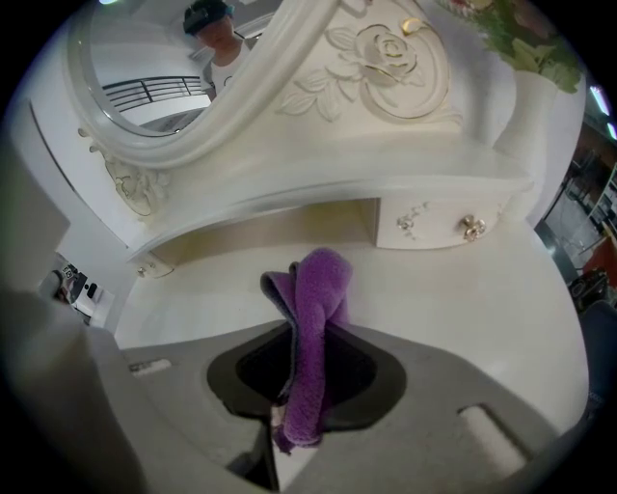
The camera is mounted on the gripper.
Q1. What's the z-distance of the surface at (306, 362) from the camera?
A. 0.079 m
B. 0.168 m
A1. A

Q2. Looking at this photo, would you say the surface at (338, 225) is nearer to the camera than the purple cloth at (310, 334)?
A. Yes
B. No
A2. B

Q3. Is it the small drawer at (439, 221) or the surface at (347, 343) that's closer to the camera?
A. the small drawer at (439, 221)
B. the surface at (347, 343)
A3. B

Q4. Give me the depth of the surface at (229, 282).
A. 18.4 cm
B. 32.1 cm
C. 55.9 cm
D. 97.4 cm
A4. A

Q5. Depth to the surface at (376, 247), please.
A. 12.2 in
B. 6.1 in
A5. B

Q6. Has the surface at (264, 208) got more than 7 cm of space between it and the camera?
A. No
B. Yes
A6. B

